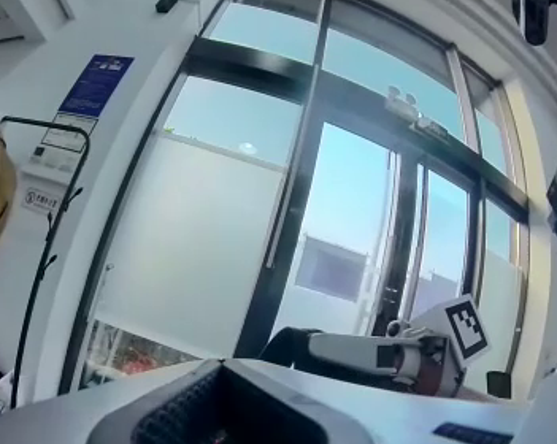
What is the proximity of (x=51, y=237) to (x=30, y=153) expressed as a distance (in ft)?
2.255

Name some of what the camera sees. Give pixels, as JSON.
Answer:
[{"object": "coat rack", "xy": [88, 153]}]

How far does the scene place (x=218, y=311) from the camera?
129.8cm

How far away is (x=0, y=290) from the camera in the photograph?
2.289 feet

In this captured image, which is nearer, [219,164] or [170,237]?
[170,237]

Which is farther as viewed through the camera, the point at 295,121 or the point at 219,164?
the point at 295,121

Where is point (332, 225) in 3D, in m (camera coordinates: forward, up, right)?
(1.555, -0.023, 0.343)

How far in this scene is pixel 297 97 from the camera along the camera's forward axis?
1760 millimetres

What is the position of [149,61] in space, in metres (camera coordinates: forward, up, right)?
(1.168, 0.995, -0.710)

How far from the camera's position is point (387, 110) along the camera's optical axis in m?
1.830

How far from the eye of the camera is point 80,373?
831 mm

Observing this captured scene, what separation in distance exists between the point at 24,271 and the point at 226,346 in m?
1.206

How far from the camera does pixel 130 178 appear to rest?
1250 mm

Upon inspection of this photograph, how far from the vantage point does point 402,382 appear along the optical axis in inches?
7.33

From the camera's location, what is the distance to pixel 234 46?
1.624 metres

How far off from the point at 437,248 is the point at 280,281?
125.5 centimetres

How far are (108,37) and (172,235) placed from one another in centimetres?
145.9
